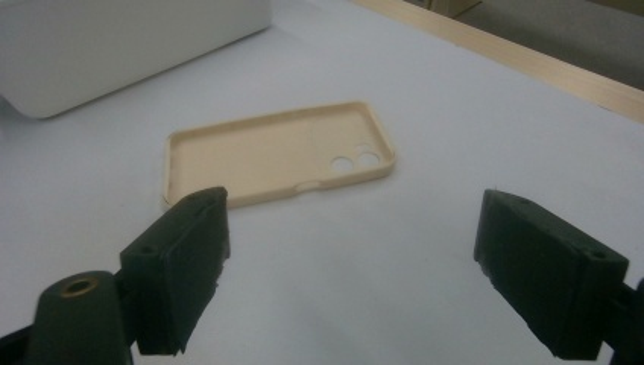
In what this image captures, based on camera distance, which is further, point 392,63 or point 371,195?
point 392,63

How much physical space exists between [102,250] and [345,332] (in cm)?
16.0

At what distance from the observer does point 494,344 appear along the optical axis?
171 millimetres

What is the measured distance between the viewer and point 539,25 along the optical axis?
1.838 meters

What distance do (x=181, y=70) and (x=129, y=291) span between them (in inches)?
12.49

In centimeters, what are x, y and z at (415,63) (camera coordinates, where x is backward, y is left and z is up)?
(-34.0, -9.7, 12.3)

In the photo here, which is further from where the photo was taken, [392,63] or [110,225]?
[392,63]

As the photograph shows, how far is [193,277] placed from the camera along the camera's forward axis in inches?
2.93

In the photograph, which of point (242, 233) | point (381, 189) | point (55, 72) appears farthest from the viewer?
point (55, 72)

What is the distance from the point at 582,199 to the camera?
227 mm

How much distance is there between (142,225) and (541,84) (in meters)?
0.366

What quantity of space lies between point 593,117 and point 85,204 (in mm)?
409

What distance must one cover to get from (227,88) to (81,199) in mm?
153

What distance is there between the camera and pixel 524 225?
78 millimetres

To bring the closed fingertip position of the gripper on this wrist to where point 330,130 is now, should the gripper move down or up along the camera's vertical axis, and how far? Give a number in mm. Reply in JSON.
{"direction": "up", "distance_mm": 50}

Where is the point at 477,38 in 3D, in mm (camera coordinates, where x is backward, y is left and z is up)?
(-412, -196, 180)

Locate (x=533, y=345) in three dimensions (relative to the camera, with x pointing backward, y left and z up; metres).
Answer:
(-0.170, -0.110, -0.085)

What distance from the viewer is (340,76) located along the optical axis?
32.4 cm

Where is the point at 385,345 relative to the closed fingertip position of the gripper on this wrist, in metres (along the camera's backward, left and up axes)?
(-0.059, -0.024, -0.079)

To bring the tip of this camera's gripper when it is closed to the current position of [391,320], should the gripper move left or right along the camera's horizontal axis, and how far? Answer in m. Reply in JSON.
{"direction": "right", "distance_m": 0.029}

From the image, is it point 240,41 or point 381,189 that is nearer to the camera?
point 381,189

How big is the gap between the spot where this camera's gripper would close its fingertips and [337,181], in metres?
0.124

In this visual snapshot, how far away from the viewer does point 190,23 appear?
31.6cm

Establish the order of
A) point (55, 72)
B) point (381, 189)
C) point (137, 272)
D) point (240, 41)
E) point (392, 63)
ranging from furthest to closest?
point (240, 41), point (392, 63), point (55, 72), point (381, 189), point (137, 272)

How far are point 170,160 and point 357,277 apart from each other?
168 millimetres

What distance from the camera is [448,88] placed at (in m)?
0.311

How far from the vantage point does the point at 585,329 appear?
0.220 ft
